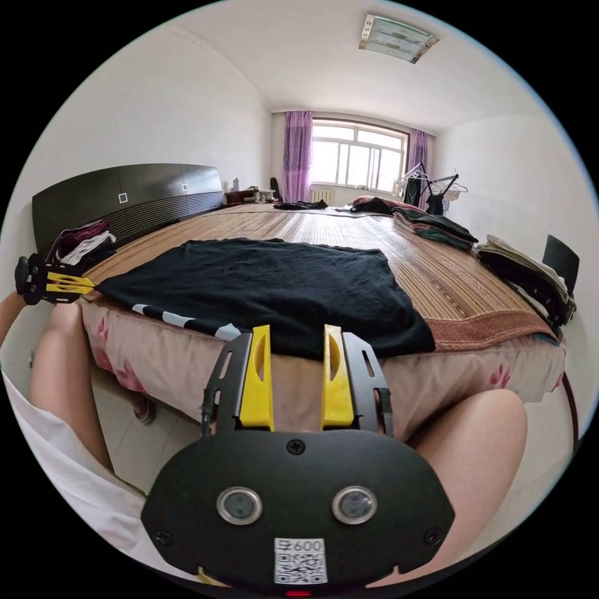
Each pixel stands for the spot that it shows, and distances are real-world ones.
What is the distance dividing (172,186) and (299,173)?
4.48 metres

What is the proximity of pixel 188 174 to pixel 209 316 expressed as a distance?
312.1cm

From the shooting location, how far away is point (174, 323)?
326 millimetres

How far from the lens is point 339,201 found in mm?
5358

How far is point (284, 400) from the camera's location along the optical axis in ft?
0.88

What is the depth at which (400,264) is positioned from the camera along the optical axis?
60.1cm

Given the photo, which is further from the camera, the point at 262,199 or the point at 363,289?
the point at 262,199

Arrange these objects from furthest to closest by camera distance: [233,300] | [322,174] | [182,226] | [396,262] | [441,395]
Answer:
1. [322,174]
2. [182,226]
3. [396,262]
4. [233,300]
5. [441,395]

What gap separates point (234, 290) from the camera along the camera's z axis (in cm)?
42.5

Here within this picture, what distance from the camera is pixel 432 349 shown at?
25.0 centimetres

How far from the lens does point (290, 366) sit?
11.14 inches

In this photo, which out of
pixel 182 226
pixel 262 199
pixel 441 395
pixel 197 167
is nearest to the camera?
pixel 441 395

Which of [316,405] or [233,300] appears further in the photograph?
[233,300]

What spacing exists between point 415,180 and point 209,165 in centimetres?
451.0

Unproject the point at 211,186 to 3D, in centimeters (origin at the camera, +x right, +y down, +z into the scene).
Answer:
(-167.0, -227.5, 260.4)

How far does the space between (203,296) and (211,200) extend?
3371 millimetres

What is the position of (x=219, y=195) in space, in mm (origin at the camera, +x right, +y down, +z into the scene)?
(-1632, -2258, 2927)

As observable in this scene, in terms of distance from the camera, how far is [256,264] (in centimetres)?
56.3

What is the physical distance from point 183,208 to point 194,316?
2801mm

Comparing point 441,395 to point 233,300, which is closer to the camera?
point 441,395

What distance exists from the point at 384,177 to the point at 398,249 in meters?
6.12

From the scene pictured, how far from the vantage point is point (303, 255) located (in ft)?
2.07

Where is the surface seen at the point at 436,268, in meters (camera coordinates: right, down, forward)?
(0.561, -0.161, 0.592)
